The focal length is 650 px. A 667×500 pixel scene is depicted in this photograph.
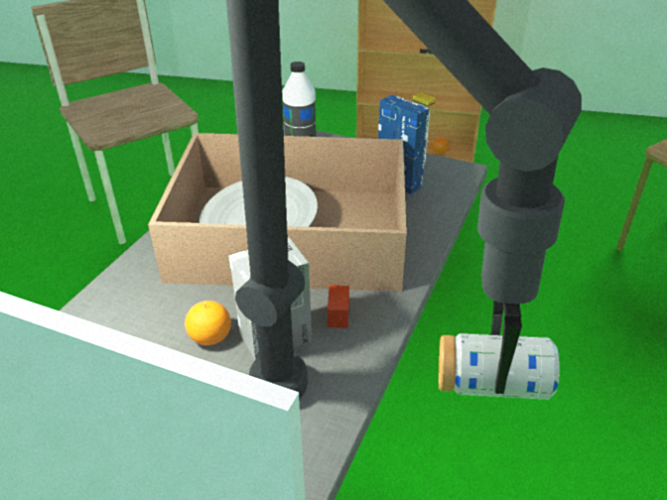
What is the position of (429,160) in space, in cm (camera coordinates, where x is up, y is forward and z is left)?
(19.6, 140.2, -20.9)

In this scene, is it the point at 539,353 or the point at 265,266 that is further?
the point at 265,266

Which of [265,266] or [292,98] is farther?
[292,98]

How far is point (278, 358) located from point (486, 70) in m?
0.490

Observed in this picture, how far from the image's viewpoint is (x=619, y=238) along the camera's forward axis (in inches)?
102.56

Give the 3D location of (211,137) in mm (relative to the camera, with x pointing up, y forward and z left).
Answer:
(215, 1244, 232)

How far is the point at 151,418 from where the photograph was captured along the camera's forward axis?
627 millimetres

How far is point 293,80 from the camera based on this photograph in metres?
1.338

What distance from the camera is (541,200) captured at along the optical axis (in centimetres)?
53.2

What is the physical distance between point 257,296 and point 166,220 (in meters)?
0.375

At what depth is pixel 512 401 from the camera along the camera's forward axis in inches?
79.79

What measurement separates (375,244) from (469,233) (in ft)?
5.883

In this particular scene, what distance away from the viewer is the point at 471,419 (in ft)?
6.481

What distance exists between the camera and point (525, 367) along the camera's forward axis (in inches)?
25.54

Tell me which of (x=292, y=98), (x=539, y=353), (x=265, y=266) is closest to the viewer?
(x=539, y=353)

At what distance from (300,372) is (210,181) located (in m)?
0.556

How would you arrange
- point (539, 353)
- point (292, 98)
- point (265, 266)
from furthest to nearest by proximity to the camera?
1. point (292, 98)
2. point (265, 266)
3. point (539, 353)

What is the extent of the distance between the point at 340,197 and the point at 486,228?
74.0 cm

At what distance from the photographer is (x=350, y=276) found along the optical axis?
1052mm

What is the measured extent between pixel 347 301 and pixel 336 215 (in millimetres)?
282

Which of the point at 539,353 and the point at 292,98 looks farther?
the point at 292,98

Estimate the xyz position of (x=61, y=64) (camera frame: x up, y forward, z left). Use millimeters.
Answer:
(725, 2574, 1065)

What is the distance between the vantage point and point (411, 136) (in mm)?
1221
